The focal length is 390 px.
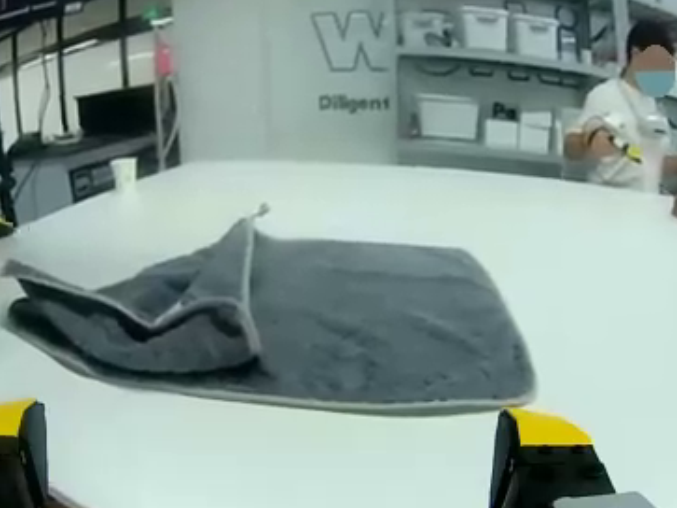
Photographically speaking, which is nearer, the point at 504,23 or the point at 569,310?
the point at 569,310

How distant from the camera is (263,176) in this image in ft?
3.478

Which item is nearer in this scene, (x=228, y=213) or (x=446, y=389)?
(x=446, y=389)

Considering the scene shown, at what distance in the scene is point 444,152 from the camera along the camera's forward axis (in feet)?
7.668

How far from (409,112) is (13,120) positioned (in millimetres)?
4716

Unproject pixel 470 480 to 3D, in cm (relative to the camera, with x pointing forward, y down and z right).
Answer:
(22.0, 14.7, 9.4)

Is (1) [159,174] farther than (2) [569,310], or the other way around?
(1) [159,174]

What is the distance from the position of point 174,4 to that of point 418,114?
6.736 feet

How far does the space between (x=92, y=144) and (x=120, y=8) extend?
6.185 feet

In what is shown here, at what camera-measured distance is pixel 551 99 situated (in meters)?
2.498

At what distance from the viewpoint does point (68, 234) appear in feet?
2.015

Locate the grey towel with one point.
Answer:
(293, 309)

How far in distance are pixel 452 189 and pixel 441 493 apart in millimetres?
834

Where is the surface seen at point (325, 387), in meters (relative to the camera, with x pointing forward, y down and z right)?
(0.299, 0.105, -0.007)

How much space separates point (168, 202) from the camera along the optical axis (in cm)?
81.5

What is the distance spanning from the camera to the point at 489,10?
5.918 ft

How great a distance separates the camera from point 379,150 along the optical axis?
2.862m

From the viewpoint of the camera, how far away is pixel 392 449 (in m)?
0.248
